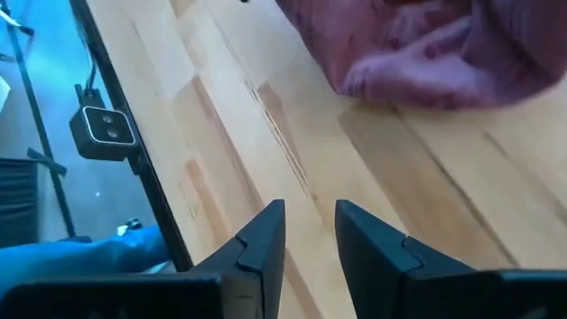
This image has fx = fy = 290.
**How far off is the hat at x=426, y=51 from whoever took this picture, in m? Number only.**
0.18

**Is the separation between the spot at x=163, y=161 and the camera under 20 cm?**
no

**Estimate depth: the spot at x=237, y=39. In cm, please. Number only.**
27

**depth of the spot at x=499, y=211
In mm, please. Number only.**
177

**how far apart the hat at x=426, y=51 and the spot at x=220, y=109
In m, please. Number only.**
0.18

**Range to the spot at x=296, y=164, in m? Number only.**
0.24

